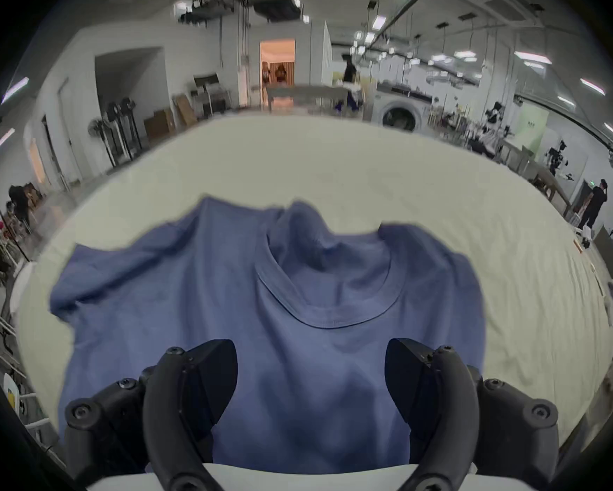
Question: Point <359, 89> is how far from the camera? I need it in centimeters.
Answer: 134.9 centimeters

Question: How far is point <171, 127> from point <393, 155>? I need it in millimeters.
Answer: 5301 millimeters

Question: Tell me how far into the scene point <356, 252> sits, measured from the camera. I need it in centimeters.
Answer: 17.3 centimeters

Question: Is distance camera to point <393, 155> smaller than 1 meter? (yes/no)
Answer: yes

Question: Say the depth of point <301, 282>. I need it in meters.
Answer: 0.163 meters

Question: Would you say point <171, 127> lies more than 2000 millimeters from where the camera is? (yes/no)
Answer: yes

